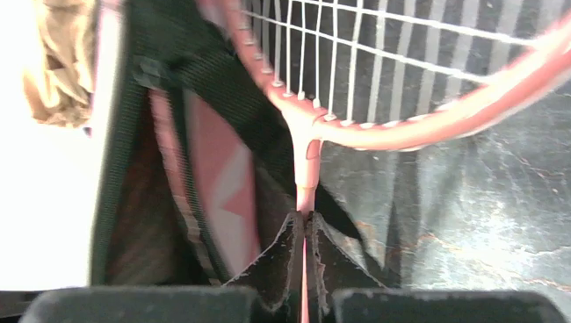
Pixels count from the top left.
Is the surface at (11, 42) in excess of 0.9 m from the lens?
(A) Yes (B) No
B

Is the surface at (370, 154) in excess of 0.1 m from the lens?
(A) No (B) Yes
B

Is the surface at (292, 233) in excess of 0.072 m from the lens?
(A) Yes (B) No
A

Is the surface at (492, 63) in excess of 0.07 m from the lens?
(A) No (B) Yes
B

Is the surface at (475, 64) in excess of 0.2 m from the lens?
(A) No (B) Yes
A

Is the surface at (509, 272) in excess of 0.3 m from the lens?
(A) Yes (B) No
B

